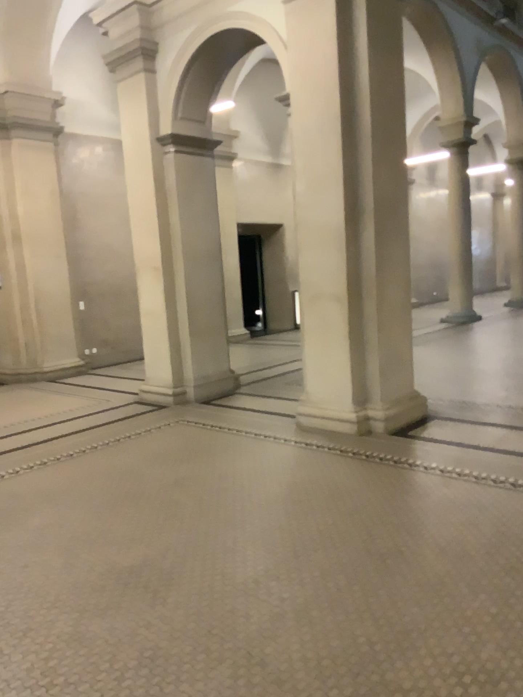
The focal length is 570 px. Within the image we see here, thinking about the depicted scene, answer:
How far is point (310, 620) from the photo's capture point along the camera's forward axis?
2.49m

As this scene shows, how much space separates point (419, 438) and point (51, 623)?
3283 mm

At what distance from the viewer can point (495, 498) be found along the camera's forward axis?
363 centimetres

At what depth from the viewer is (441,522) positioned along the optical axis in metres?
3.32

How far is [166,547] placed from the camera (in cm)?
325

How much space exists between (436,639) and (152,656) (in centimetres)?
116

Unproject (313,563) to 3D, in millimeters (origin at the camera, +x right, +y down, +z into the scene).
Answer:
(277, 1166, 2973)

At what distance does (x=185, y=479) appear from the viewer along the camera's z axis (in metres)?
4.31

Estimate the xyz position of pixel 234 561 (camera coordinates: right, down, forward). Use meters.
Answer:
(-0.14, 1.18, 3.05)

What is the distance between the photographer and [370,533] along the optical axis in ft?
10.7

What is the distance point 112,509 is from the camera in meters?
3.83

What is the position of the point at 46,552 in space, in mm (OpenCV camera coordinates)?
(-1240, 1228, 3293)

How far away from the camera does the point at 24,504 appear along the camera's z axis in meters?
4.01

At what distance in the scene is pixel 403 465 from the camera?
14.3ft

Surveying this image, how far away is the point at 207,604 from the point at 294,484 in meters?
1.51
